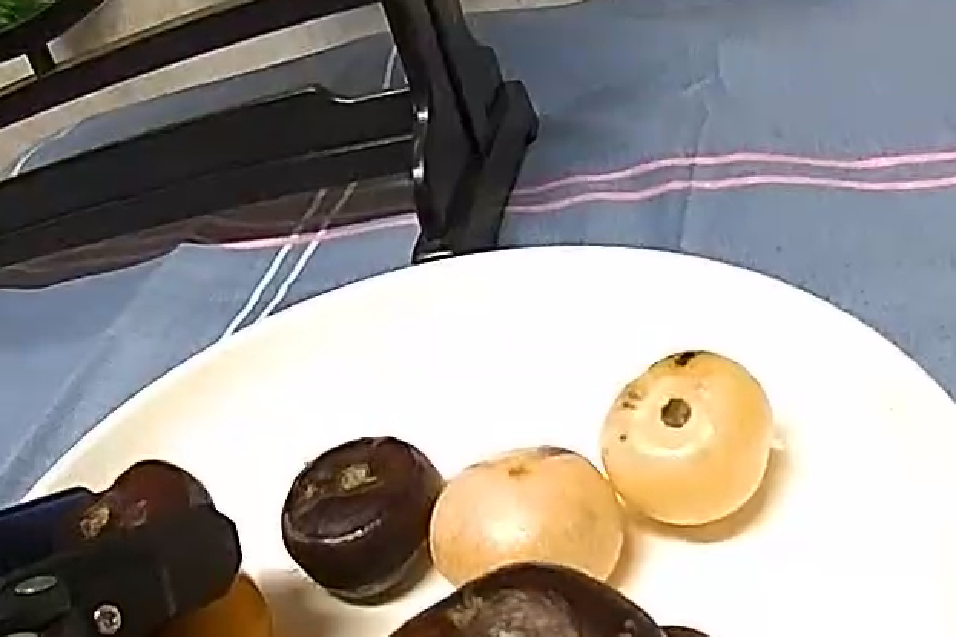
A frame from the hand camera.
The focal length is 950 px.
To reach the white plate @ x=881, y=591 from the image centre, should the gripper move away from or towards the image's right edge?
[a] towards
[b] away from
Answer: [a]
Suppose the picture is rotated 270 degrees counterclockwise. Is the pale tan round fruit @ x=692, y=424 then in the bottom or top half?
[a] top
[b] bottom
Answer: [b]
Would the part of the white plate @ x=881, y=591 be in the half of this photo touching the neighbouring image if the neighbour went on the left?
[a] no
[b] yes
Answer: [a]
